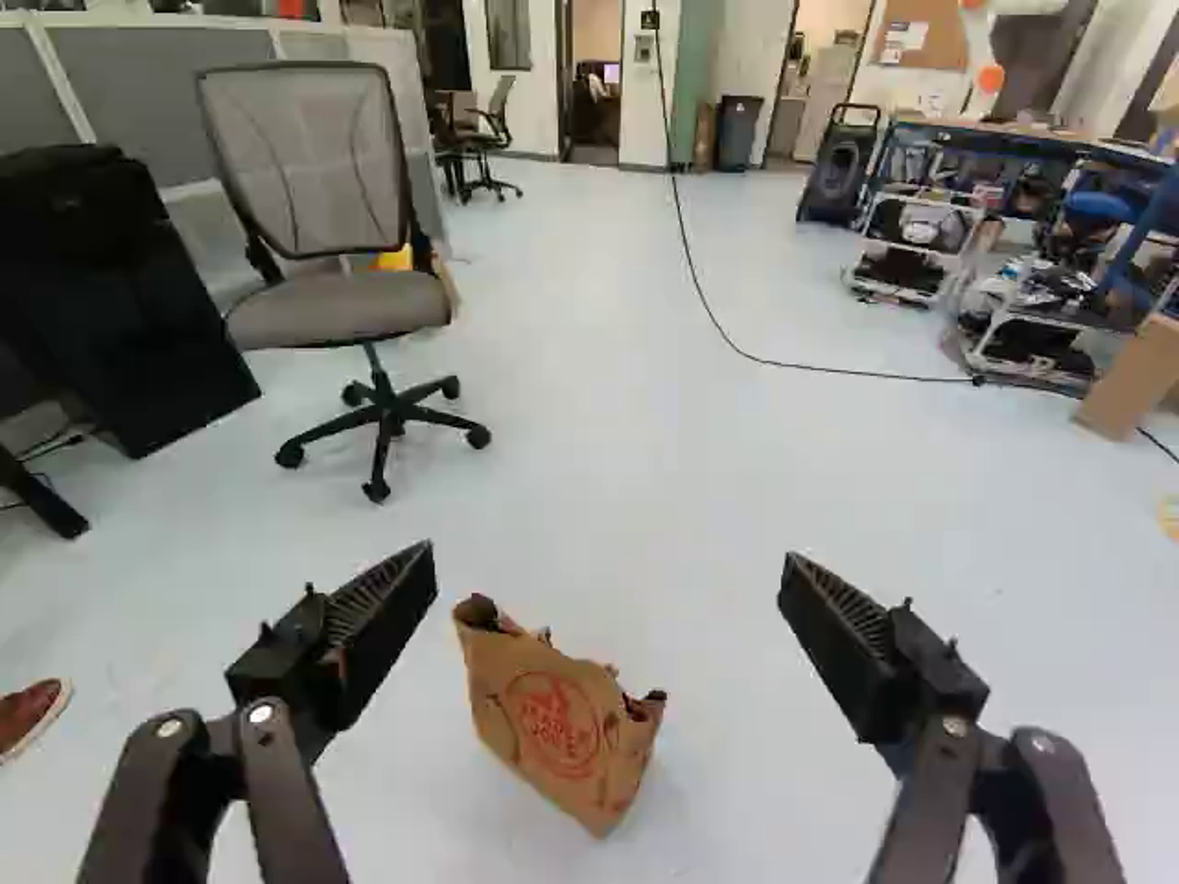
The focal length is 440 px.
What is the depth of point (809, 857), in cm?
75.6
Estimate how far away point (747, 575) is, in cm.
120.7
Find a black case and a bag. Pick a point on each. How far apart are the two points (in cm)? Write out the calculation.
Black case: pixel (109, 297), depth ≈ 120.4 cm
Bag: pixel (553, 721), depth ≈ 71.3 cm
Offset in the image plane ≈ 157.5 cm
Depth offset = 120.4 - 71.3 = 49.1 cm
Distance = √(offset in the image plane² + depth offset²) = √(157.5² + 49.1²) = 165.0 cm
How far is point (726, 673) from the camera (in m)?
1.003
